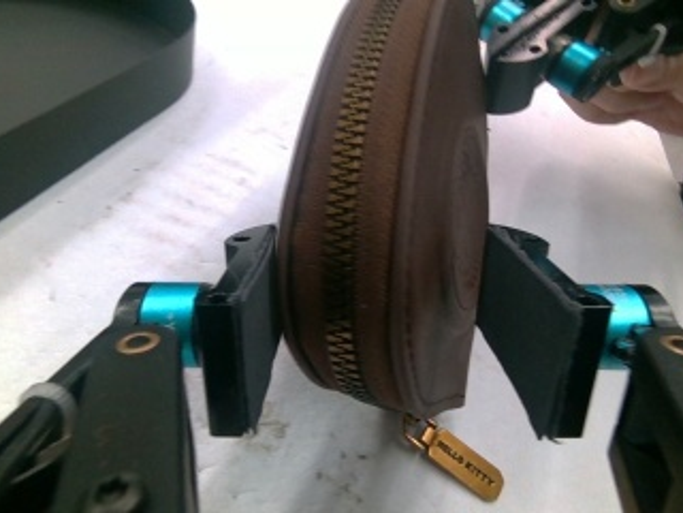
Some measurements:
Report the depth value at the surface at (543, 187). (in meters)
0.269 meters
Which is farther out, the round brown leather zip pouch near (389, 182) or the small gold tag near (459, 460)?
the small gold tag
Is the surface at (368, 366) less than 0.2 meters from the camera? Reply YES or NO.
YES
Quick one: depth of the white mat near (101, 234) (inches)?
6.3 inches
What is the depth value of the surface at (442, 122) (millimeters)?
88 millimeters
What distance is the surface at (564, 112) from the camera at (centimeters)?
36.4 centimeters
